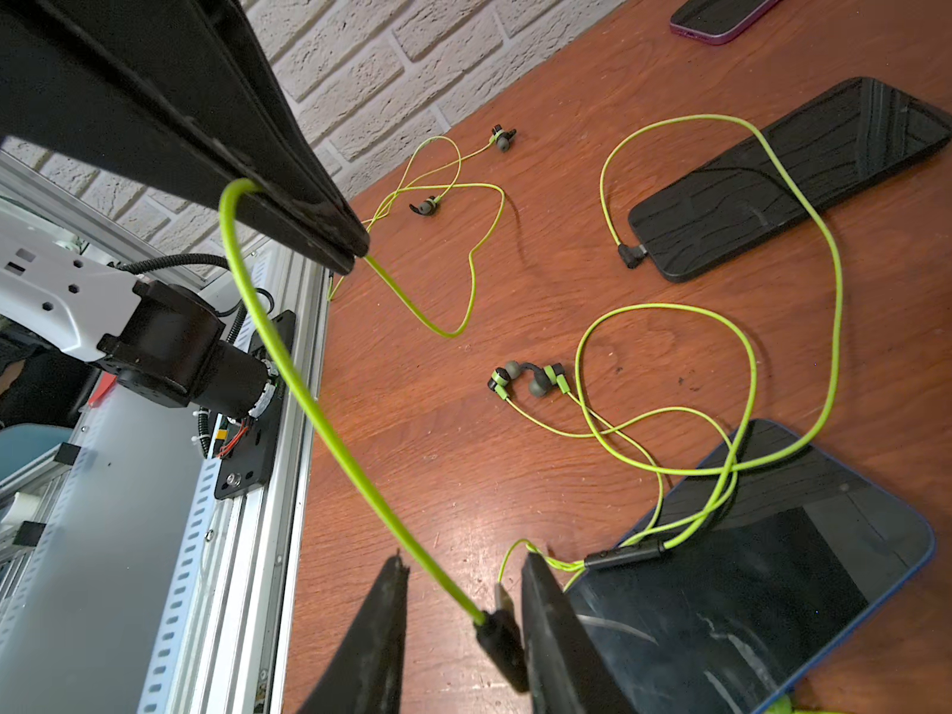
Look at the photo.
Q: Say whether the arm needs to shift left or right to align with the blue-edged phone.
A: right
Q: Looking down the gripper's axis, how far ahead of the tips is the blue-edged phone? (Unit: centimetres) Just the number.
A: 3.9
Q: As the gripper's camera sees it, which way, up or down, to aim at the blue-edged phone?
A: down
